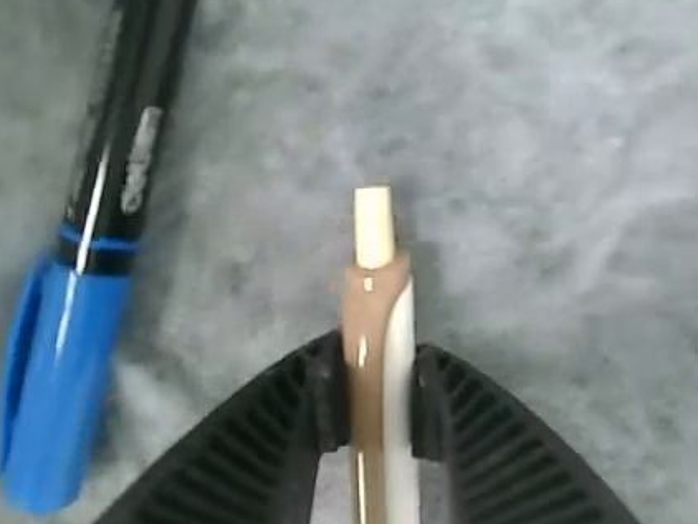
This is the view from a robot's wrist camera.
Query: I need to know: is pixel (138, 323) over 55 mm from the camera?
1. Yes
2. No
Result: 1
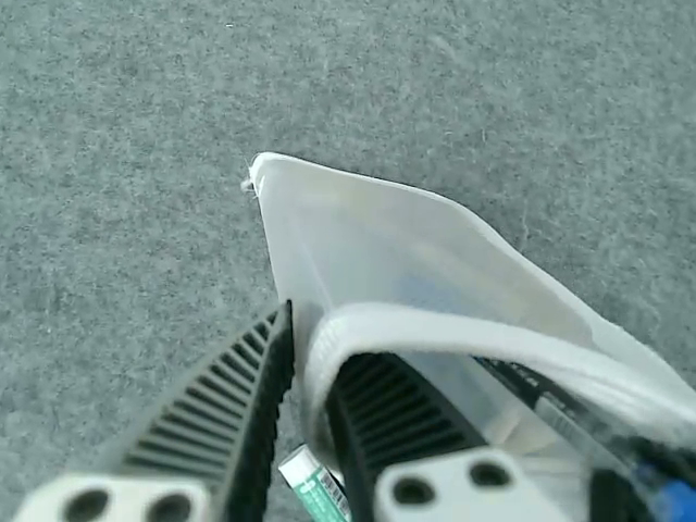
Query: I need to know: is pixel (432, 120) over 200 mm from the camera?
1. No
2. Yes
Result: 2
